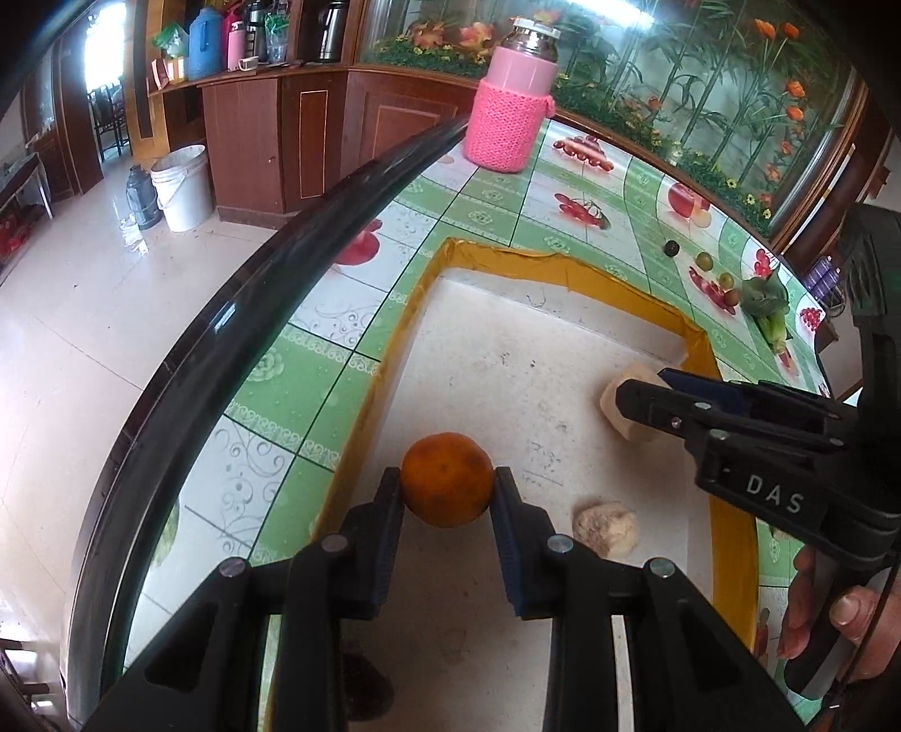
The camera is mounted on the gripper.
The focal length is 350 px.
1. Could you tell me the width of the dark orange fruit? (Unit: centimeters) Roughly is fine.
3 centimeters
2. I'm wondering how far the pink knit-sleeved flask at pixel (511, 105) is from the dark orange fruit at pixel (445, 471). (Unit: centimeters) Roughly is fine.
34 centimeters
3. Between the pink knit-sleeved flask and the dark orange fruit, what's closest to the camera?
The dark orange fruit
